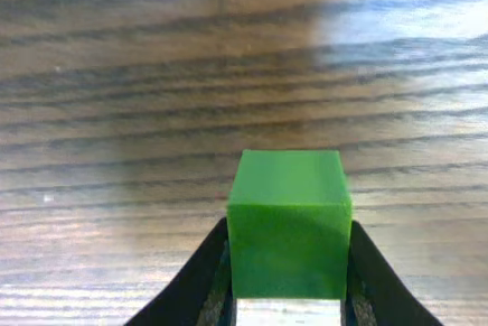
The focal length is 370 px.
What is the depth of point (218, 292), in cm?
6.7
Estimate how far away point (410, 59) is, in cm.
11.3
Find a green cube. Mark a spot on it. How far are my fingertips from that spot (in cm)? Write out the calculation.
Where the fingertips would meet: at (286, 241), depth: about 9.9 cm
Green cube: at (290, 201), depth: about 7.4 cm
Ahead = object depth - fingertip depth = 7.4 - 9.9 = -2.5 cm
Right of the fingertips: about 0.1 cm
Down from the fingertips: about -1.6 cm
Distance = sqrt(ahead^2 + right^2 + down^2) = sqrt((-2.5)^2 + 0.1^2 + (-1.6)^2) = 3.0 cm
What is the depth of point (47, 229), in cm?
12.7
